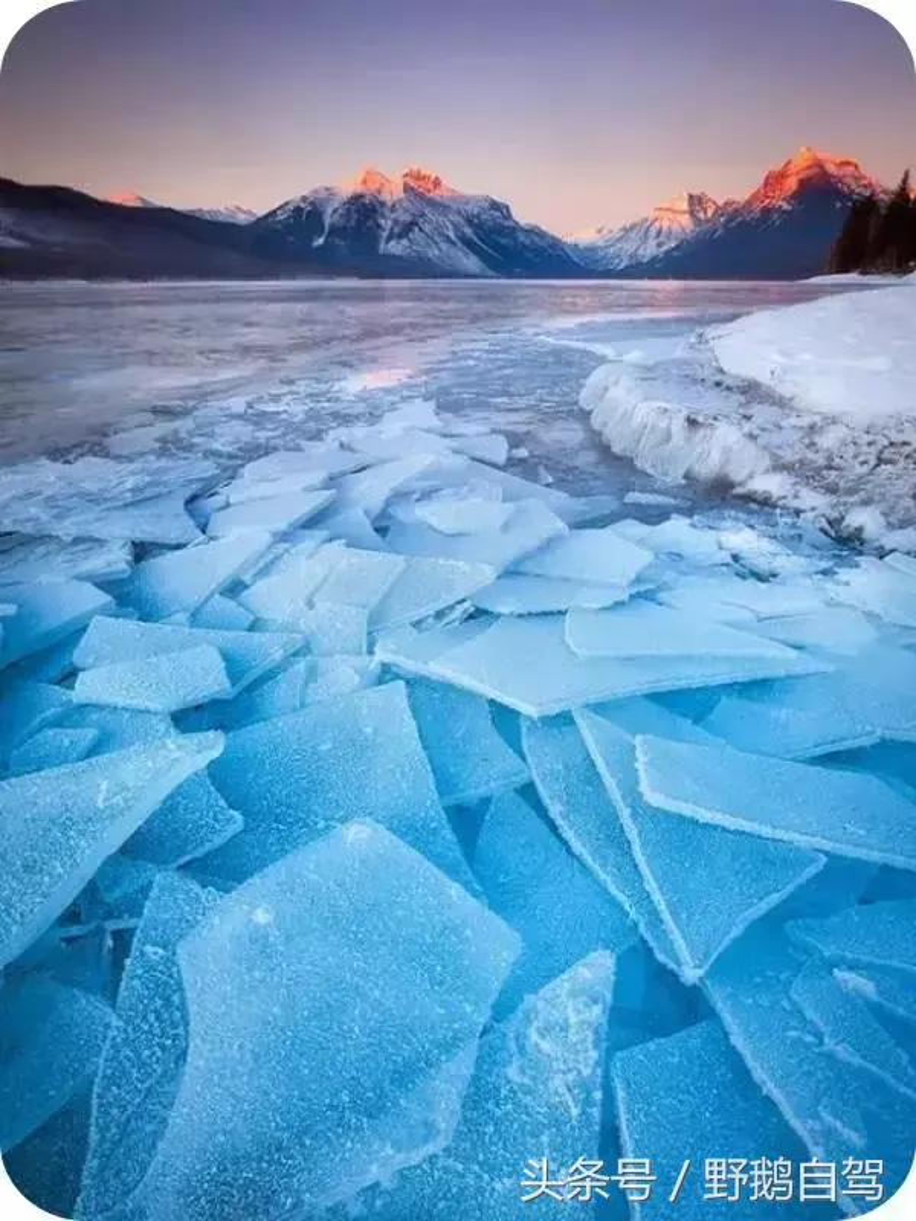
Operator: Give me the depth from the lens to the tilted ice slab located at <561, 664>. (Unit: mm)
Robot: Roughly 1907 millimetres from the viewpoint.
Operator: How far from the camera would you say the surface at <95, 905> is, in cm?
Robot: About 146.5 centimetres.
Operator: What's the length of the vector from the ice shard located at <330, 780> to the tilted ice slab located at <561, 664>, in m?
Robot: It's about 0.599 metres.
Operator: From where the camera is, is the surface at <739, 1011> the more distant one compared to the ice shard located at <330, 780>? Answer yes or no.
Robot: No
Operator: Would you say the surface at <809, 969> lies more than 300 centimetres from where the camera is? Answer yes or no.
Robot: No
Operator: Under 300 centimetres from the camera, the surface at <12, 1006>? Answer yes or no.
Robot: Yes
